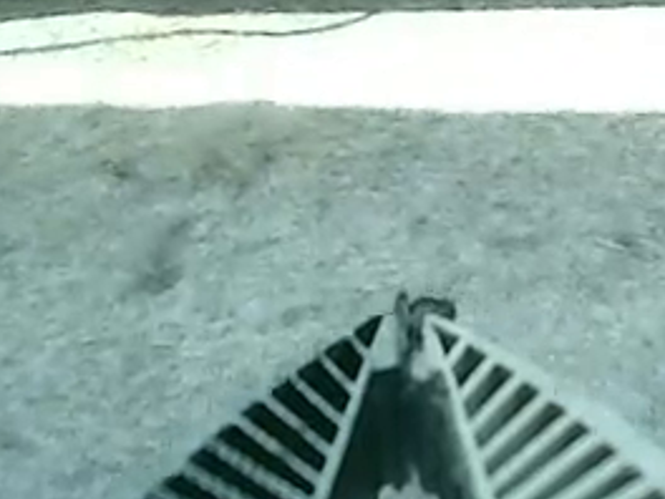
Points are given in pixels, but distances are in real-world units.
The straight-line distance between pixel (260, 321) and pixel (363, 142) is 7.1 cm.
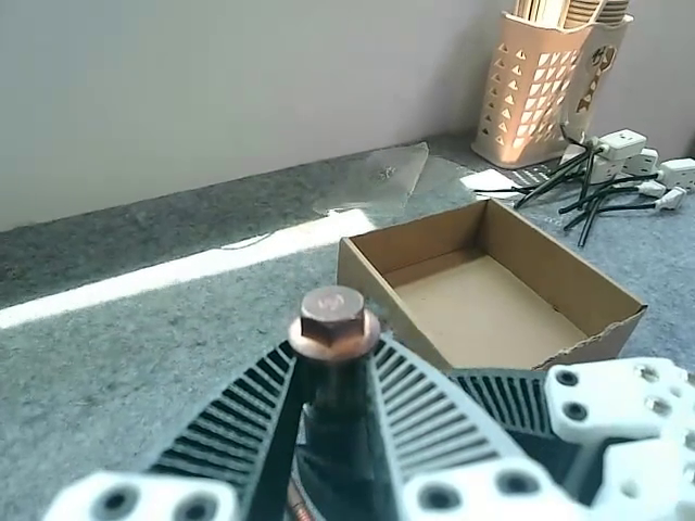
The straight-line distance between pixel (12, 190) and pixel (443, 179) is 41.4 cm.
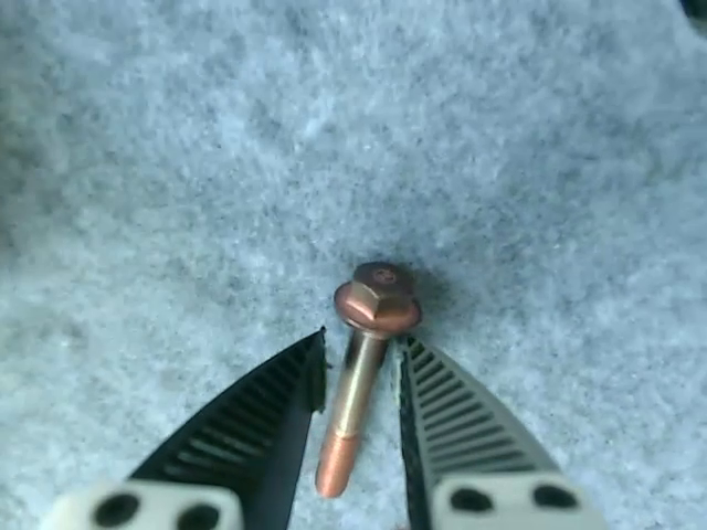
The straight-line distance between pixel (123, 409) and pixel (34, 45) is 9.1 cm.
